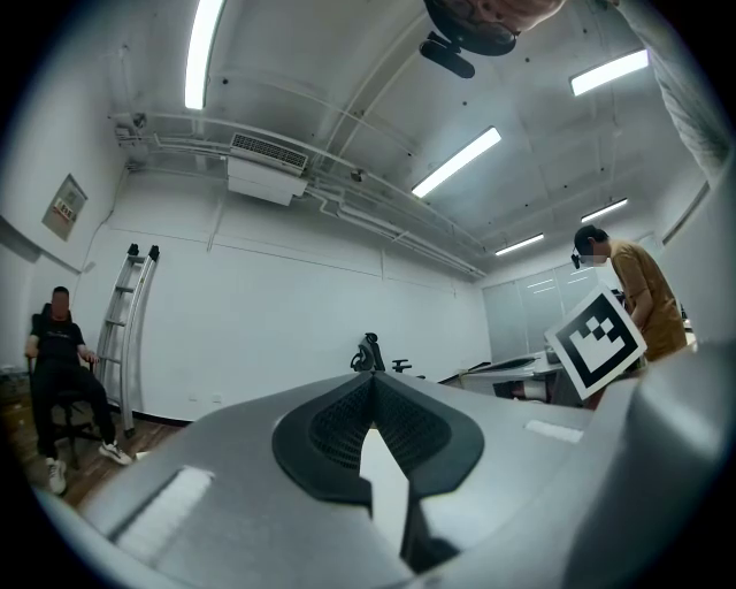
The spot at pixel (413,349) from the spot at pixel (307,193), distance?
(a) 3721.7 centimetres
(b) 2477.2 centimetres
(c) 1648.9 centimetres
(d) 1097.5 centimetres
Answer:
(d)
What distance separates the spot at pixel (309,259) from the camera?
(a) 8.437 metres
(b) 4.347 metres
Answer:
(a)
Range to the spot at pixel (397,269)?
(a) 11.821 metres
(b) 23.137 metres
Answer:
(a)
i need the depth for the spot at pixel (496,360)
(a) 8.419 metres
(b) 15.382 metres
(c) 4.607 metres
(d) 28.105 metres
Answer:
(b)
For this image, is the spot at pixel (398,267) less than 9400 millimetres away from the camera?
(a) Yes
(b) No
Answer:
(b)
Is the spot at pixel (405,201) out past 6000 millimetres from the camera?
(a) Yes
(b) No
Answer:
(a)
